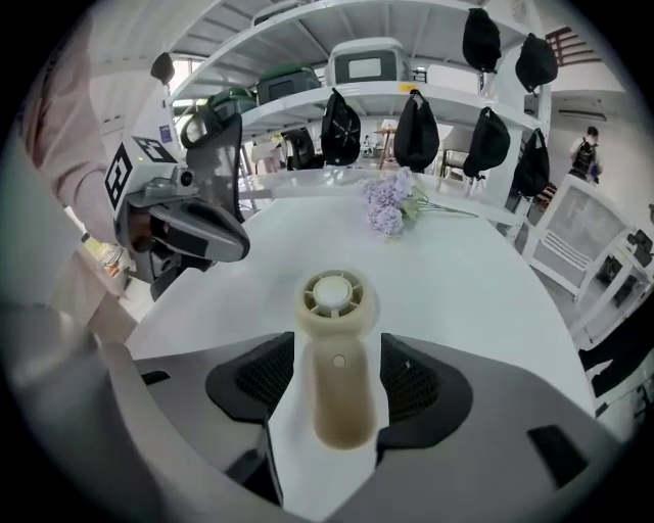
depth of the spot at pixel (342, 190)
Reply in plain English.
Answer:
In this image, the depth of the spot at pixel (342, 190) is roughly 25 inches.
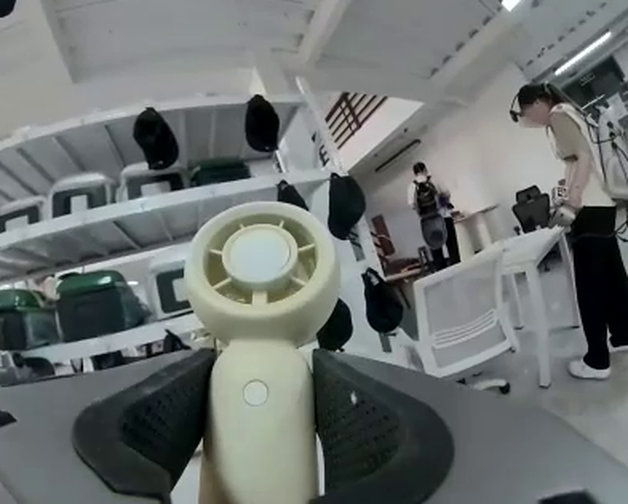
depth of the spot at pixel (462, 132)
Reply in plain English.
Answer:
In this image, the depth of the spot at pixel (462, 132) is roughly 135 inches.
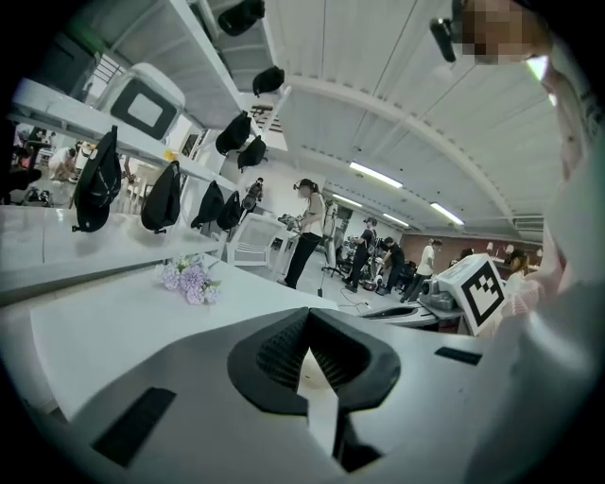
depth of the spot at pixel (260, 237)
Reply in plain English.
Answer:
In this image, the depth of the spot at pixel (260, 237) is roughly 52 inches.
